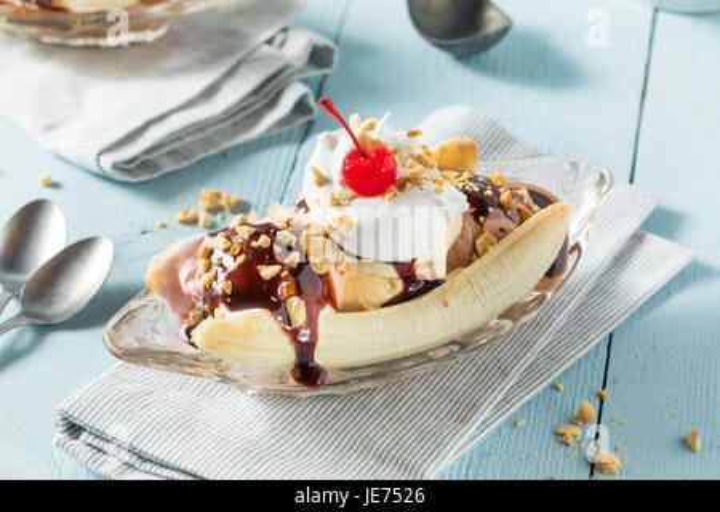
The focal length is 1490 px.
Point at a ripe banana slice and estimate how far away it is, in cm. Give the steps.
Position in the image: (410, 316)
Edges: (202, 348), (554, 258)
Span in the image = √((554 − 202)² + (348 − 258)²) = 363 px
Physical span ≈ 14.7 cm
Distance = focal length × physical span ÷ span in the image = 1490 × 14.7 ÷ 363 = 60.3 cm
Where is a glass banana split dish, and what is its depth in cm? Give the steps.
Position in the image: (365, 268)
Edges: (111, 344), (610, 186)
Span in the image = √((610 − 111)² + (344 − 186)²) = 523 px
Physical span ≈ 21.3 cm
Distance = focal length × physical span ÷ span in the image = 1490 × 21.3 ÷ 523 = 60.7 cm
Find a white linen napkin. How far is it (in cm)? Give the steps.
Position in the image: (380, 415)
Edges: (101, 472), (692, 256)
Span in the image = √((692 − 101)² + (472 − 256)²) = 629 px
Physical span ≈ 26.4 cm
Distance = focal length × physical span ÷ span in the image = 1490 × 26.4 ÷ 629 = 62.5 cm
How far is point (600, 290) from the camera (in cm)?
67.9
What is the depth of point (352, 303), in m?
0.603
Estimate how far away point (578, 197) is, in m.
0.669
